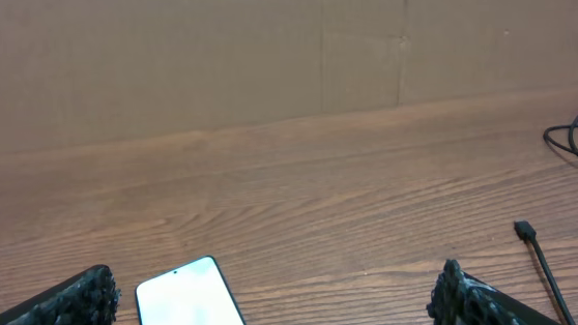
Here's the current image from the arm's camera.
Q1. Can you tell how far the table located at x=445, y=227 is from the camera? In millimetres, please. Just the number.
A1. 351

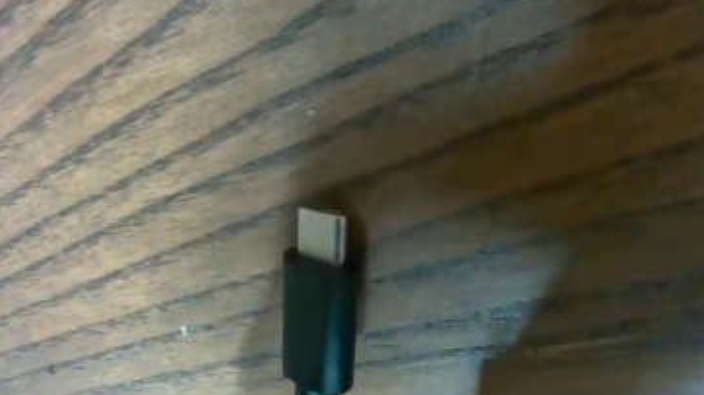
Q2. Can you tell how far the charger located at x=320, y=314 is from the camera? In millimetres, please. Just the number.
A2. 91

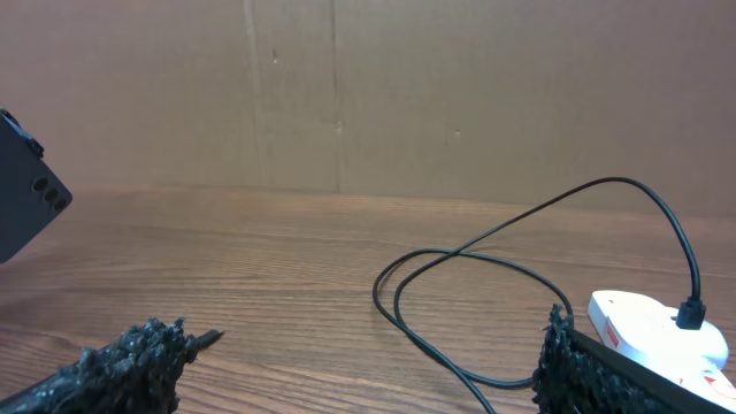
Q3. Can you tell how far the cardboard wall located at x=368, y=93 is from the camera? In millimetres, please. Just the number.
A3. 589

